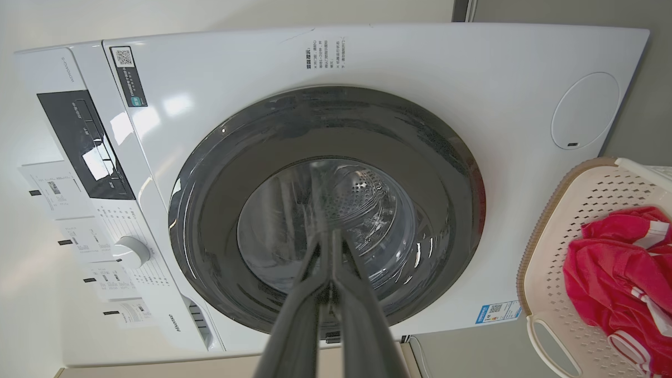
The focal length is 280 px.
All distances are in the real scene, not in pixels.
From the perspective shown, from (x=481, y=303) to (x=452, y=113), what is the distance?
44.6cm

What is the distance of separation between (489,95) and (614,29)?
180mm

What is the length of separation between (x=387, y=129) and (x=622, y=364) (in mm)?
468

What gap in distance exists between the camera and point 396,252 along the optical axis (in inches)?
19.98

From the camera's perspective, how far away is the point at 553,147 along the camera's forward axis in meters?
0.423

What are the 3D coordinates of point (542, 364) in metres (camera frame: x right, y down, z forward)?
(0.484, 0.410, 0.616)

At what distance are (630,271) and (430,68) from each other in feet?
1.237

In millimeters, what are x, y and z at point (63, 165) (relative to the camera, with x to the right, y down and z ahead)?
(-422, -37, 392)

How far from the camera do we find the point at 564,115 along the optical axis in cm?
39.7

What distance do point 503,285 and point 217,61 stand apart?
2.174 feet

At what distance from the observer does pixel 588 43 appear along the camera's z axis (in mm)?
349

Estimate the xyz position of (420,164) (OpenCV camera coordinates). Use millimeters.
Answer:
(115, -33, 372)

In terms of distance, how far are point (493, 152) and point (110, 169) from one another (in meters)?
0.579

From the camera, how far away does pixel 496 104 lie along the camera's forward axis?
37.9cm

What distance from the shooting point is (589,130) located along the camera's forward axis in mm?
413

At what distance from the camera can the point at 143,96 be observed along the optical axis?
33.9 cm

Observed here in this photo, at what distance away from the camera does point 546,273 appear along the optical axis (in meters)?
0.455

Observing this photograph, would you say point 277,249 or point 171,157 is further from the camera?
point 277,249

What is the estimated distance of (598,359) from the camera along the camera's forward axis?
375 mm

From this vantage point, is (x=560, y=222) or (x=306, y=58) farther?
(x=560, y=222)

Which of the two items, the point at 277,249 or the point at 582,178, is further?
the point at 277,249
